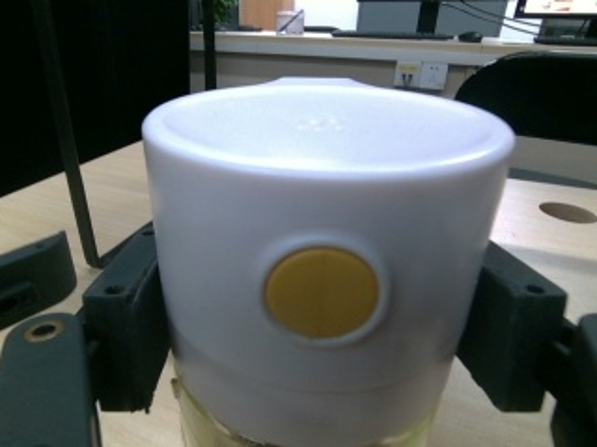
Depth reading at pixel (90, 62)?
~133.1cm

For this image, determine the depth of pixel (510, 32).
~170.7cm

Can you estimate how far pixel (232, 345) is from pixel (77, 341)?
~2.4cm

